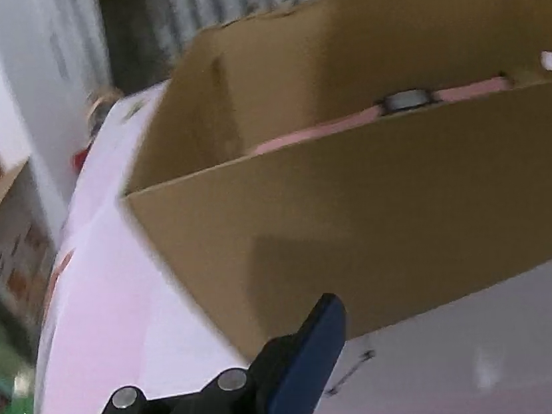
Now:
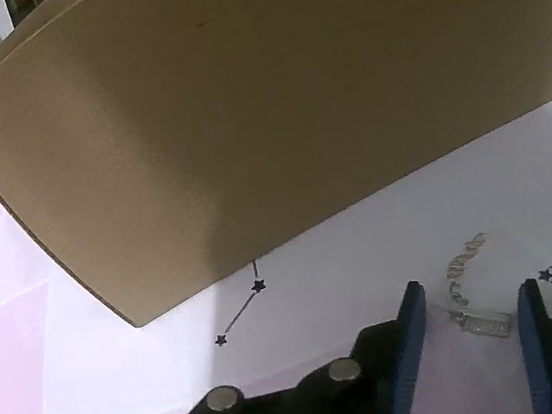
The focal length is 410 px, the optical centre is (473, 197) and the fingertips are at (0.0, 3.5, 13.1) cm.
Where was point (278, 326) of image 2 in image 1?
[383, 388]
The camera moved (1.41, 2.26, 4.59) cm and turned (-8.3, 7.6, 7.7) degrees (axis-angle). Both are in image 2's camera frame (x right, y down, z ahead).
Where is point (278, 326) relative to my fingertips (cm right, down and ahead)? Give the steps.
Match in image 1: (383, 388)
Lens distortion: too large to triangulate
Depth by eye ≈ 12.2 cm
Right of the camera ≈ -6.6 cm
Down from the camera ≈ 4.4 cm
Offset = (right, down, depth) - fingertips = (-6.6, 4.4, 12.2) - (0.0, 3.5, 13.1) = (-6.6, 0.9, -0.9) cm
Between the fingers? no
